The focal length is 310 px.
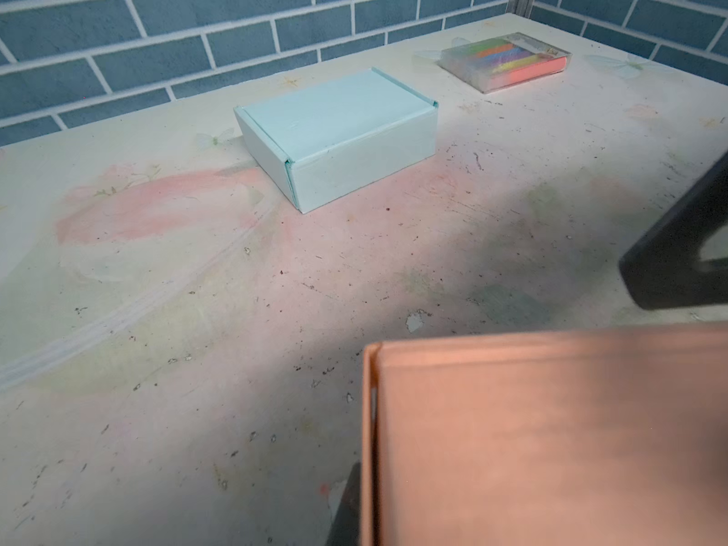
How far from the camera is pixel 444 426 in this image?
0.168 feet

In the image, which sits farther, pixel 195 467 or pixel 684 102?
pixel 684 102

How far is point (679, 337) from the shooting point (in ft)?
0.198

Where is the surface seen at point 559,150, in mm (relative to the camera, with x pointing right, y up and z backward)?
(200, 115, -315)

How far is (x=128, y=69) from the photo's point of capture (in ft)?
1.306

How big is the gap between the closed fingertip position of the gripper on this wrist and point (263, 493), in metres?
0.083

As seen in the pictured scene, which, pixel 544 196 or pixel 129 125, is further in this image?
pixel 129 125

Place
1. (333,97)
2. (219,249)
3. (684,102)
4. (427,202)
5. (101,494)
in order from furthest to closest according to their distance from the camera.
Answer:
1. (684,102)
2. (333,97)
3. (427,202)
4. (219,249)
5. (101,494)

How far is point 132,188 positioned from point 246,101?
176 millimetres

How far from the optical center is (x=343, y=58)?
47.8cm

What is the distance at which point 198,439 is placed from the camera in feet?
0.519

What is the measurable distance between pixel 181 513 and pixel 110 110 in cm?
45.9

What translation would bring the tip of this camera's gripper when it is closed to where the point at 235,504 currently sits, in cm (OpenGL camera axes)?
(-6.3, -4.4, -5.0)

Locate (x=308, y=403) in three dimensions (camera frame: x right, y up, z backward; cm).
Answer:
(-3.1, -6.9, -16.7)

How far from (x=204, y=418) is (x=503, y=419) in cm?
16.6

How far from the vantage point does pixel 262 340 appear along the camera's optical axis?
0.632 feet

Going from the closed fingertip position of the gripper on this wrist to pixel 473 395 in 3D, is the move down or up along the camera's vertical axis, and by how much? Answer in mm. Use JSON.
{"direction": "up", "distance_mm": 37}

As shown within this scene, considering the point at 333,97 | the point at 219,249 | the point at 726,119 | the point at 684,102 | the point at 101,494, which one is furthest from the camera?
the point at 684,102

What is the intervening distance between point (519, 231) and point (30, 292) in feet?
1.197

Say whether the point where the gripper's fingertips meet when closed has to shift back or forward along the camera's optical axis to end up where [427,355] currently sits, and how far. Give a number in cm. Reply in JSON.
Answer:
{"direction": "back", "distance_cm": 3.0}

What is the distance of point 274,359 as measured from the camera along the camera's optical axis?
185mm

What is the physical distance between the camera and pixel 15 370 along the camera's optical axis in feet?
0.616

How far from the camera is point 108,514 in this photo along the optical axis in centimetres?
14.0

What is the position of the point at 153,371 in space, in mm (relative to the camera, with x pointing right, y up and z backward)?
(-125, -55, -183)

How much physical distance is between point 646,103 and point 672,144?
8.7 centimetres

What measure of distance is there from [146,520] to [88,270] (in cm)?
17.9

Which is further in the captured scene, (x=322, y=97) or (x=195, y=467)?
(x=322, y=97)
